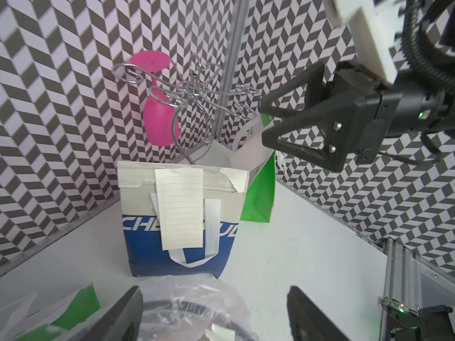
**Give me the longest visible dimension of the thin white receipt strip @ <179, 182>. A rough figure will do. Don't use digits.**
thirteen centimetres

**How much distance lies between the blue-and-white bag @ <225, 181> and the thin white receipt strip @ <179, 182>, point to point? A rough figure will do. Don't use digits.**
seven centimetres

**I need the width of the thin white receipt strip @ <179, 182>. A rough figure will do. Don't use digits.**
seven centimetres

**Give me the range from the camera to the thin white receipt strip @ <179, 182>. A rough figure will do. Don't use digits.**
twenty-eight centimetres

